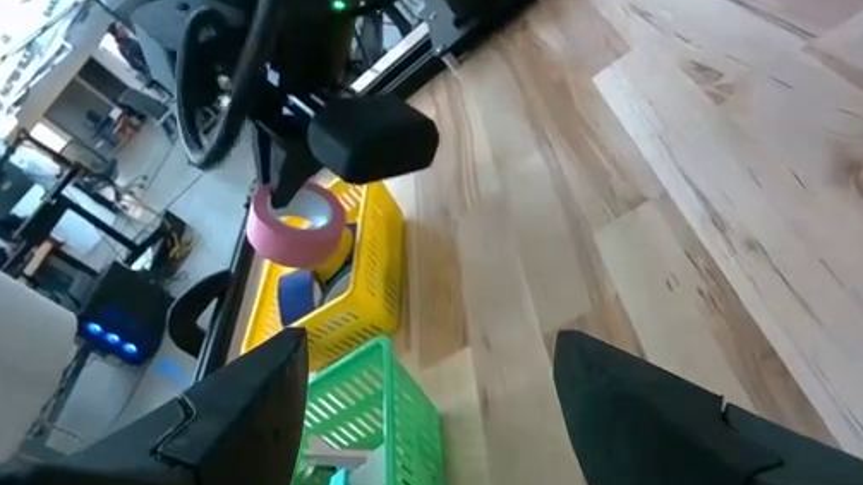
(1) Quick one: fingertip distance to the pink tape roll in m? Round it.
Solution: 0.25m
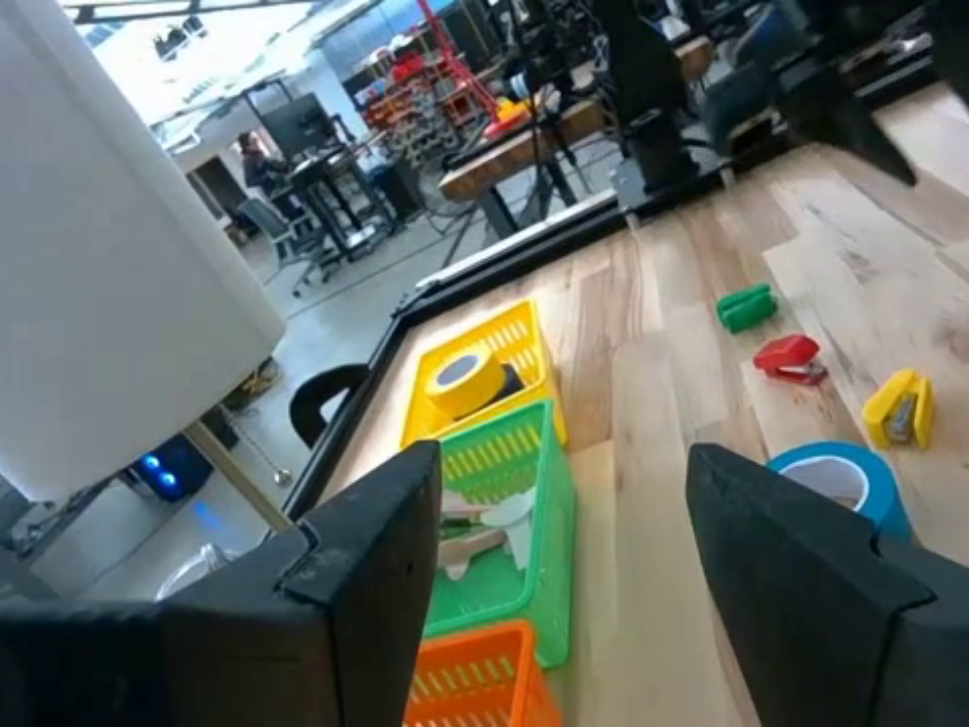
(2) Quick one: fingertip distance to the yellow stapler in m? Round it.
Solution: 0.26m
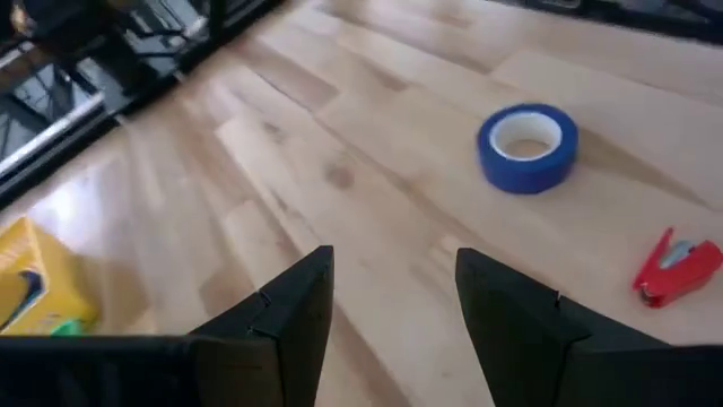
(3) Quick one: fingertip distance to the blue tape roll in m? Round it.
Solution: 0.20m
